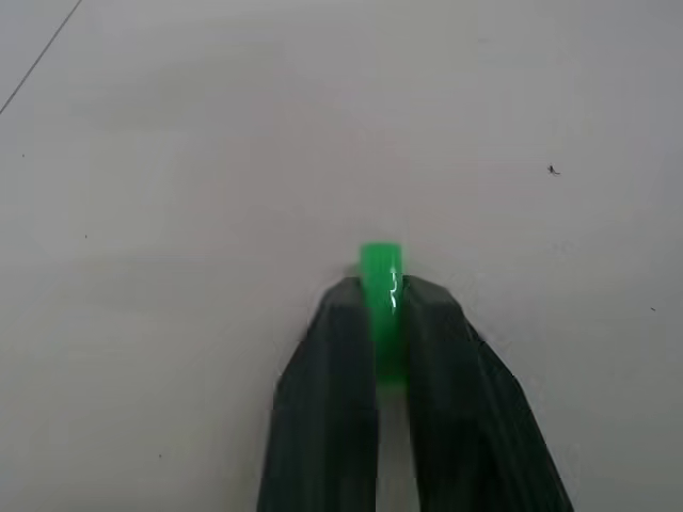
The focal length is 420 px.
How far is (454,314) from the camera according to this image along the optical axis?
0.075 m

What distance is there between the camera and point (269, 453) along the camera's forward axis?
0.061 metres

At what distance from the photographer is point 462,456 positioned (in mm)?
62

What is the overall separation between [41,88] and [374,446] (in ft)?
0.601

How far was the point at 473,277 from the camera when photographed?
102 millimetres

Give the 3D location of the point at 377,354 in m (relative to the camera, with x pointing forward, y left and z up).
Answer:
(0.085, -0.007, -0.020)

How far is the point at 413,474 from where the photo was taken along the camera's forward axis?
0.082 m

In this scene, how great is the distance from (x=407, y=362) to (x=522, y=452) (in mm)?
28

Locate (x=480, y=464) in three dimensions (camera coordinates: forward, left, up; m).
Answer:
(0.061, -0.020, -0.030)

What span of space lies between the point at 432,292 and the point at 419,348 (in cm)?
1.4

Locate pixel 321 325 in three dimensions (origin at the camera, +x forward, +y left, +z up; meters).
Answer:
(0.075, 0.004, -0.012)

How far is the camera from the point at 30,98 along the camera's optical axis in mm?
160

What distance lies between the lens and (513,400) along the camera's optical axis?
0.064m

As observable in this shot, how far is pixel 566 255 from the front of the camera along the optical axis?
10.3 centimetres

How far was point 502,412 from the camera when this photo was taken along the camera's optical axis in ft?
0.206
